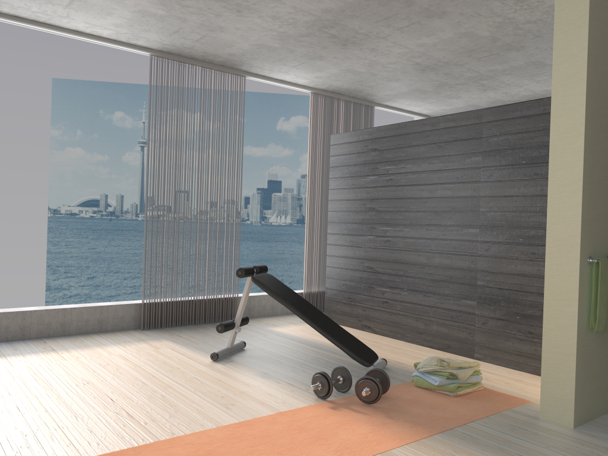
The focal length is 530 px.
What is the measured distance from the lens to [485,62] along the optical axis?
204 inches

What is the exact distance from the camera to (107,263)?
33.8 metres

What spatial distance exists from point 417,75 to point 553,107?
110 inches

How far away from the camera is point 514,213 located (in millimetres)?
4235

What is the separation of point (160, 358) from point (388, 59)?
11.5 feet

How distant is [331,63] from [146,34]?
184 cm

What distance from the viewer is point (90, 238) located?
33.6m

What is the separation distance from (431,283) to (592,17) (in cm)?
258

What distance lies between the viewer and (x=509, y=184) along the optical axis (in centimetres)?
427

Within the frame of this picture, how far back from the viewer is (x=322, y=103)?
655 cm

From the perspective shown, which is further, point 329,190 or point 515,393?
point 329,190

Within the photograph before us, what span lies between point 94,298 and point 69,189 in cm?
712

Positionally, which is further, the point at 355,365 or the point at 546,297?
the point at 355,365

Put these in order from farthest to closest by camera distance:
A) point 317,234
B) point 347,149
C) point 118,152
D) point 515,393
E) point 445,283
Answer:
point 118,152
point 317,234
point 347,149
point 445,283
point 515,393

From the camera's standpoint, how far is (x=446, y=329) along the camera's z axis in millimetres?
4725

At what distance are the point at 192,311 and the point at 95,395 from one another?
2.37 m

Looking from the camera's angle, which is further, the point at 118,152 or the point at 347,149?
the point at 118,152

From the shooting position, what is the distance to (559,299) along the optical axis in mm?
3056

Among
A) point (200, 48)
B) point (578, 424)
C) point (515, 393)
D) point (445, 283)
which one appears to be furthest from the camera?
point (200, 48)

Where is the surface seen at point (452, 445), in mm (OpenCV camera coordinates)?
(756, 1111, 2689)

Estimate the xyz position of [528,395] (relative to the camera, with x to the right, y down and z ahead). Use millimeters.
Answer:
(1516, 1131, 3551)

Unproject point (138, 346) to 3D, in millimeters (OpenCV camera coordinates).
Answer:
(-1435, 1024, 4554)

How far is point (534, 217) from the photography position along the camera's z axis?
4.10 metres
